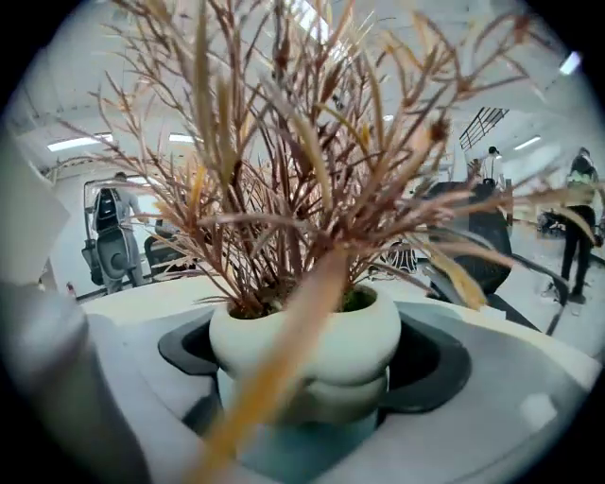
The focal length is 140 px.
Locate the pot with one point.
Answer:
(356,345)

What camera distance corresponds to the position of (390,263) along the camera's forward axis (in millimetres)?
1646
